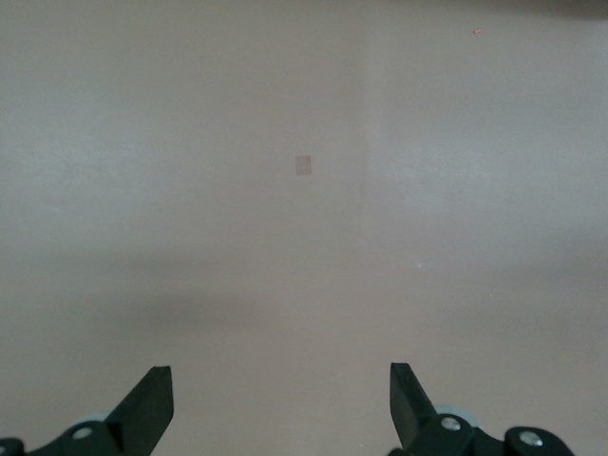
Q: What's the depth to the spot at pixel [175, 253]? Report lengths in centimetres. Format: JSON
A: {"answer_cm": 58.2}
Q: Distance from camera to the spot at pixel [337, 238]: does it exceed 100 cm? Format: JSON
A: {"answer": false}
Q: Measure the spot at pixel [579, 132] to the spot at pixel [302, 112], straight line. Report lengths in centimetres. Format: JSON
A: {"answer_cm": 44.0}
Q: 100 cm — is the spot at pixel [469, 290] closer than that to the camera? Format: JSON
A: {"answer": true}
Q: Can you tell how far the spot at pixel [66, 175] is from the camera? Report lengths in centimetres. Format: JSON
A: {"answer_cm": 56.4}
